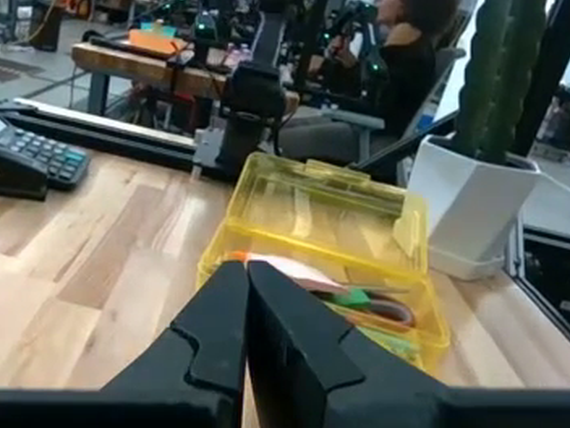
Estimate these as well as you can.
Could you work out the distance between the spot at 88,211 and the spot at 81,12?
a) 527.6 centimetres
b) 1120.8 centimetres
a
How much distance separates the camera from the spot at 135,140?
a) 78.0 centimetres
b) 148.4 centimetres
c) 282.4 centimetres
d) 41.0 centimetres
a
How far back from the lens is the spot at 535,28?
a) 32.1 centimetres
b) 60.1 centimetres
b
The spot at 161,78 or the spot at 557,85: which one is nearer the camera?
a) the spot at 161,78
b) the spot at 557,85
b
